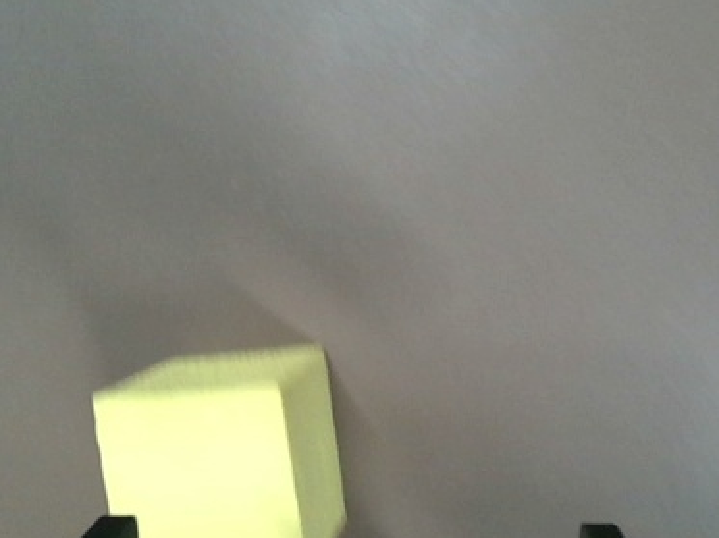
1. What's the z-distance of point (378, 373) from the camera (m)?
0.275 m.
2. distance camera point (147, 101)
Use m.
0.282 m.
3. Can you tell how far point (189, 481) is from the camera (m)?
0.227 m.
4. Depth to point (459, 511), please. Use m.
0.275 m.
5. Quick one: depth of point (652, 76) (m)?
0.250 m.
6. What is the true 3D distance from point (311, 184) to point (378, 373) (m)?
0.073 m.
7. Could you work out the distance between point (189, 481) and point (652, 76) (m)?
0.201 m.
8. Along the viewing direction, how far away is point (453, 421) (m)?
0.272 m.
